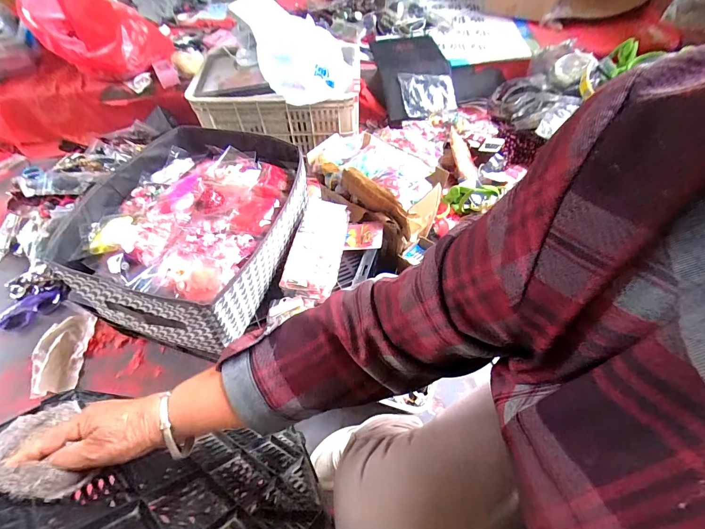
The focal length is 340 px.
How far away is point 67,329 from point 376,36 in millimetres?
1524

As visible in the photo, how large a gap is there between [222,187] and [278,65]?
18.23 inches

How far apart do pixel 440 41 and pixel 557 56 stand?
44.0 cm

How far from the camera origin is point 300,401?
0.31 metres

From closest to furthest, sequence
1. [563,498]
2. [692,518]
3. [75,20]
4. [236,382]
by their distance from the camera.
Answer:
[692,518] < [563,498] < [236,382] < [75,20]

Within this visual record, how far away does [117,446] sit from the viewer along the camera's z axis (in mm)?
295

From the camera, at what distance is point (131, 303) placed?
0.57 meters

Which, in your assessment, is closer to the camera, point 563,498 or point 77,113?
point 563,498

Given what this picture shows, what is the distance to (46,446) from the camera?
0.30 meters

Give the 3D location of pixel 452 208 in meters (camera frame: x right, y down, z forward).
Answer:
(0.314, -0.177, 1.060)

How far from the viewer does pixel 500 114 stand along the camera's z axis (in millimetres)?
1299

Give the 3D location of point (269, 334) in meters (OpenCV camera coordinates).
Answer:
(-0.079, 0.067, 0.321)

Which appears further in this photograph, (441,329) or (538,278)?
(441,329)

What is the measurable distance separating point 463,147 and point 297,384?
1.12 m

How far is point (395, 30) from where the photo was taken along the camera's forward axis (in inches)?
55.53

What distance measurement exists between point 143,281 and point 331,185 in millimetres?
497

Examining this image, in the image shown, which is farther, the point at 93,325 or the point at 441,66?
the point at 441,66

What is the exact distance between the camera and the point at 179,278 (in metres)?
0.53

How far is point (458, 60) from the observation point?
130.9 cm

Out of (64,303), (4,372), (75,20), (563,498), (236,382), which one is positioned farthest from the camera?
(75,20)

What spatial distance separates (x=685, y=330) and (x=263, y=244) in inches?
20.42

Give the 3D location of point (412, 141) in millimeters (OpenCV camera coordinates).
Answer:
(198, -407, 1116)

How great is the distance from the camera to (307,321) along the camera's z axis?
1.033 ft
